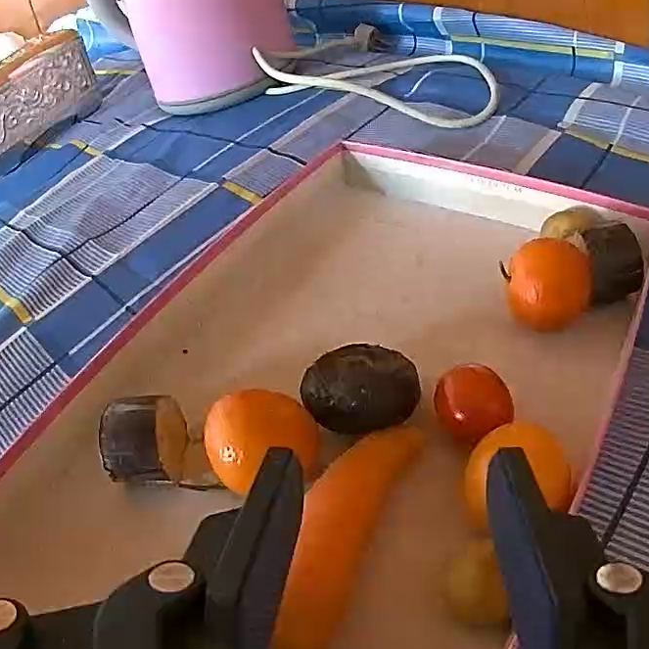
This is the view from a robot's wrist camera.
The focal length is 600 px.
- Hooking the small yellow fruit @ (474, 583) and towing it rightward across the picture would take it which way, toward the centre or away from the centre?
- away from the centre
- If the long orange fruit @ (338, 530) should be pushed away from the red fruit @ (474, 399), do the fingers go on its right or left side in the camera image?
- right
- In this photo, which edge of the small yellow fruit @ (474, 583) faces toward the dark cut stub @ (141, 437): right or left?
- left
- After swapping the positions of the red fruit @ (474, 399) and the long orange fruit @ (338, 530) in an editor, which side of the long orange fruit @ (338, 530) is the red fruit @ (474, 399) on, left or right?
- left
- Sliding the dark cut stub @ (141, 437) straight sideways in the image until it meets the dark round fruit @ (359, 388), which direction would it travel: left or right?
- right
